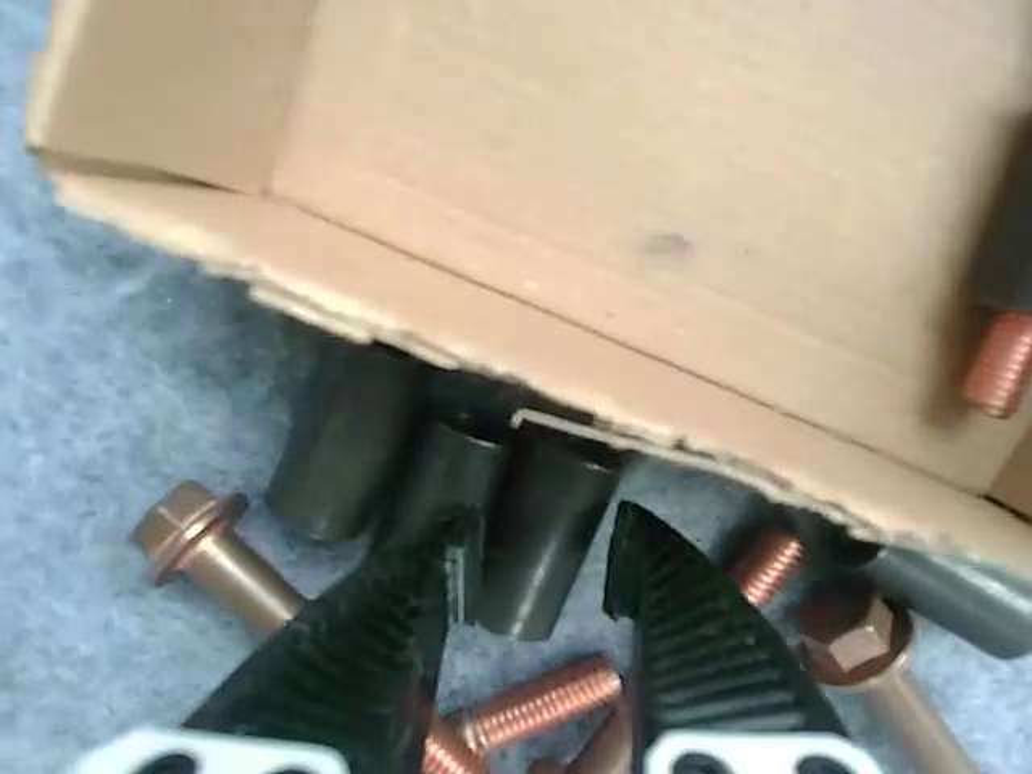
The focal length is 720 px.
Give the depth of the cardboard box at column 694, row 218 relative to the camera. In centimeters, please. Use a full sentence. In camera coordinates, the cardboard box at column 694, row 218 has a depth of 11.8 centimeters.
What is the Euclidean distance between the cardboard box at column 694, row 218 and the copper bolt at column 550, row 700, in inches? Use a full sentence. The 3D distance between the cardboard box at column 694, row 218 and the copper bolt at column 550, row 700 comes to 3.5 inches.
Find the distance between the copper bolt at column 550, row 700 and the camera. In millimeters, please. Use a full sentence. In camera coordinates, the copper bolt at column 550, row 700 has a depth of 135 millimeters.
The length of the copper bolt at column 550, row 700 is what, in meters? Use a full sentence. At full length, the copper bolt at column 550, row 700 measures close to 0.031 meters.
